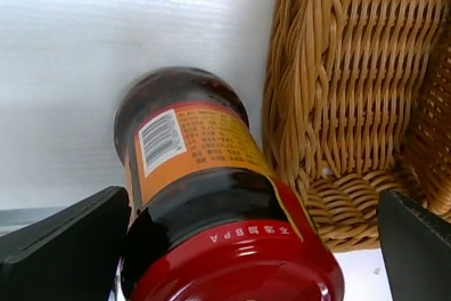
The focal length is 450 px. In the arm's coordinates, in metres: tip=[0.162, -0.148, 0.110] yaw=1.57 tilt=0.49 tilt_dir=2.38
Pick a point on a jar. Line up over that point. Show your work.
Jar: pixel (210, 213)
Spot straight below the gripper: (251, 199)
Gap right in the picture ~ -0.018 m
Gap up in the picture ~ 0.012 m, ignoring height (the point only appears below the landing spot because of the viewpoint)
Picture right, in the arm's axes = (cos(yaw), sin(yaw)) = (cos(1.57), sin(1.57)) = (0.001, 1.000)
Picture up, in the arm's axes = (-sin(yaw), cos(yaw)) = (-1.000, 0.001)
Move = gap right * picture right + gap up * picture up = -0.018 * (0.001, 1.000) + 0.012 * (-1.000, 0.001) = (-0.012, -0.018) m
Goal = tip + move = (0.162, -0.148) + (-0.012, -0.018) = (0.150, -0.166) m
Length of the move = sqrt((-0.012)**2 + (-0.018)**2) = 0.022 m
Lined up before moving (within 0.02 m)? 0.022 >= 0.02, so no
